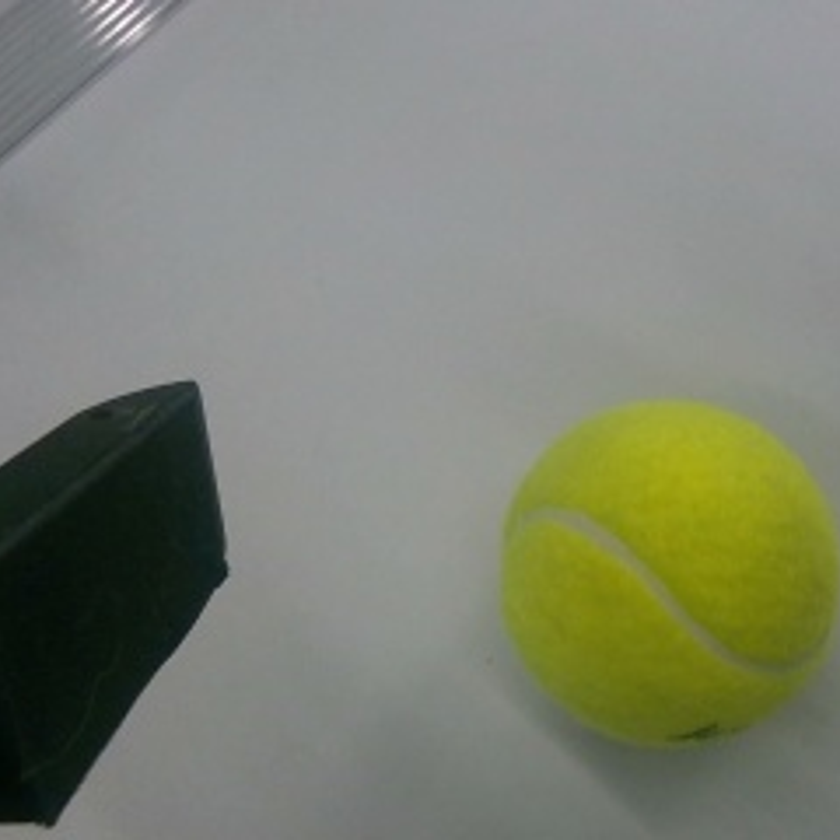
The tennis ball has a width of 2 inches.
